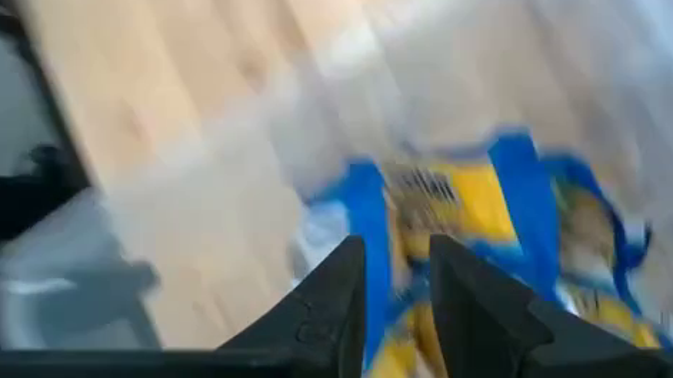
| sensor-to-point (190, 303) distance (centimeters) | 33.2 |
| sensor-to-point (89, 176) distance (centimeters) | 35.4 |
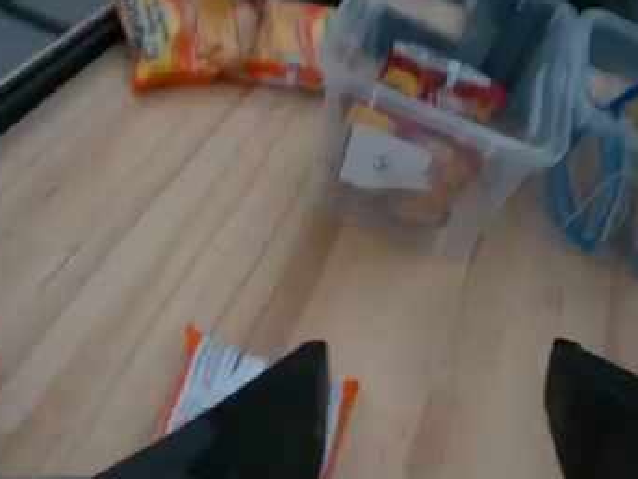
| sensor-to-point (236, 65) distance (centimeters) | 60.2 |
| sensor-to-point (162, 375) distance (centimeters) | 40.9 |
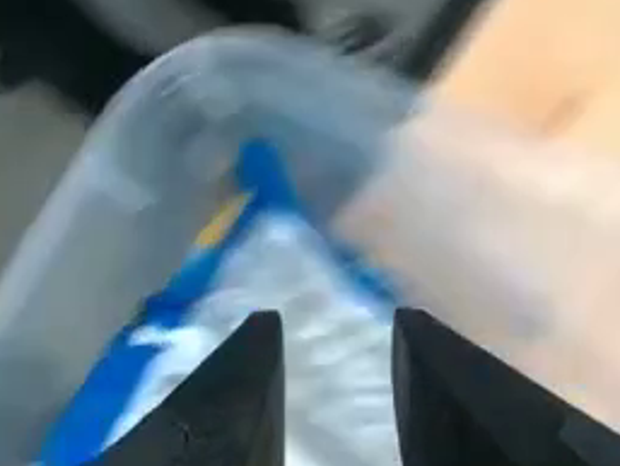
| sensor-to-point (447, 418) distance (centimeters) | 8.4 |
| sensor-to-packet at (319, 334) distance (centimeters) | 24.5 |
